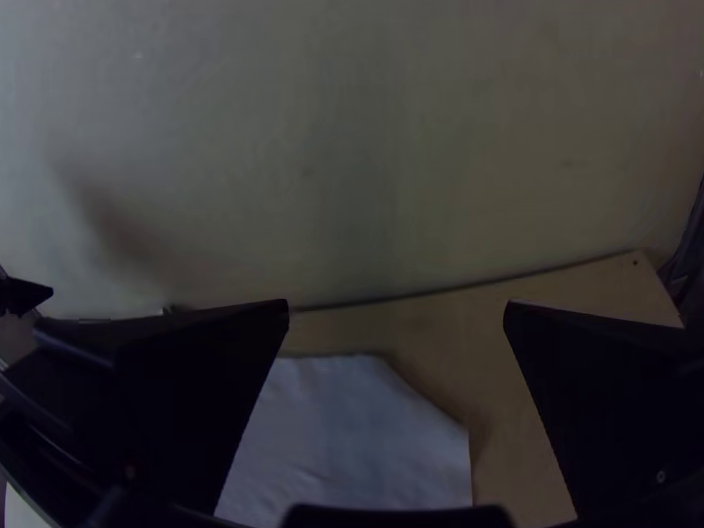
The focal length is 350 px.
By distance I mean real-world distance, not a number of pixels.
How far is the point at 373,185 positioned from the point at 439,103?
10.3cm

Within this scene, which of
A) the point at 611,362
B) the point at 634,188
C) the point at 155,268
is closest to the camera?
the point at 611,362

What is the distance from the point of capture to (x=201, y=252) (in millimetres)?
419

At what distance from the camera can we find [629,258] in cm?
33.1

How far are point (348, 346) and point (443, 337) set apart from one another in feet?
0.355

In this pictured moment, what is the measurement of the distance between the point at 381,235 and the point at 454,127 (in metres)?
0.142

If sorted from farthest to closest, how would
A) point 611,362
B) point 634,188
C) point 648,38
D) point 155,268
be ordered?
point 155,268 > point 634,188 > point 648,38 > point 611,362

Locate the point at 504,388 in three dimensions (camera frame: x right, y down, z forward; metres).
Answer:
(0.144, 0.127, 0.299)

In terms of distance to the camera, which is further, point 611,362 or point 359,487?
point 359,487

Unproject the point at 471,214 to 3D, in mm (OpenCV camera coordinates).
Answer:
(123, -50, 338)

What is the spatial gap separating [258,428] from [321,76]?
360 millimetres

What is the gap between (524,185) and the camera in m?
0.306

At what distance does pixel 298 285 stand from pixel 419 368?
186mm

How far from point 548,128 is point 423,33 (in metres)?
0.145

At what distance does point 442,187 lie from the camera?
319 mm

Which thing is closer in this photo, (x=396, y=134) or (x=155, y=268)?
(x=396, y=134)

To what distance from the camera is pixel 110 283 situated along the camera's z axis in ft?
1.672

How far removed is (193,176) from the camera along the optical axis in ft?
1.111

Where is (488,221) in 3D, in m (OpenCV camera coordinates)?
(0.144, -0.043, 0.341)

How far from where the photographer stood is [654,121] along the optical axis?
22.7 centimetres

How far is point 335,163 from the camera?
0.314 metres

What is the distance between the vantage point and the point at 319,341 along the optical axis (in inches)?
16.05

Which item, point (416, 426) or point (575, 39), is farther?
point (416, 426)
